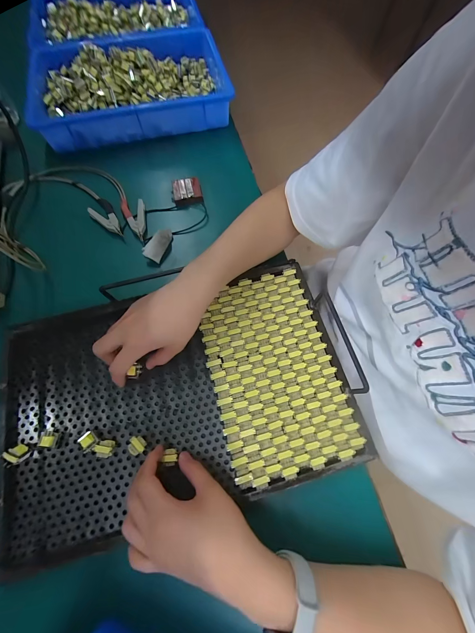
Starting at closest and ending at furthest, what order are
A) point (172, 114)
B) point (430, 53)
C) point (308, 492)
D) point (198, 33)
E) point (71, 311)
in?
point (430, 53)
point (308, 492)
point (71, 311)
point (172, 114)
point (198, 33)

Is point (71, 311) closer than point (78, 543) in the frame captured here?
No

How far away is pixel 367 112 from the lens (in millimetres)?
228

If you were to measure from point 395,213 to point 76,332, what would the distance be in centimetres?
40.7

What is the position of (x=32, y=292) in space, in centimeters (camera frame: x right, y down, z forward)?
(-30.1, -3.6, 36.1)

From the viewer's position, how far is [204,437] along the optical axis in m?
0.301

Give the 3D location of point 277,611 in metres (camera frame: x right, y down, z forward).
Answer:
(0.032, 0.234, 0.194)

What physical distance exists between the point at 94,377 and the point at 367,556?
37.7 cm

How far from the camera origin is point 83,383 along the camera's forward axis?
322 millimetres

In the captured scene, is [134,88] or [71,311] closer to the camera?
[71,311]

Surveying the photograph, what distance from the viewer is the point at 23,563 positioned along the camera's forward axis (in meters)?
0.254

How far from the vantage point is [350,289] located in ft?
1.131

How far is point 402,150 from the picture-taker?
7.75 inches

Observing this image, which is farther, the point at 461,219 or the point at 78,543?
the point at 78,543

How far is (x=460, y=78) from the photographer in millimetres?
156

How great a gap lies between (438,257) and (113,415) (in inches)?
15.02

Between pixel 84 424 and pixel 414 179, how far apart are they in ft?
1.404

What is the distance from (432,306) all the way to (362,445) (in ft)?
0.569

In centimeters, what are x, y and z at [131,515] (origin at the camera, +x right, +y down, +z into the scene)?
(-10.1, 19.1, 23.6)

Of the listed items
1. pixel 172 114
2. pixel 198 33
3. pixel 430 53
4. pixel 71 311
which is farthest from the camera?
pixel 198 33

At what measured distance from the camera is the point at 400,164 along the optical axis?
205mm

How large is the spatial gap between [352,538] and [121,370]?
12.55 inches

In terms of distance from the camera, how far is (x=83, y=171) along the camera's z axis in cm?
46.4
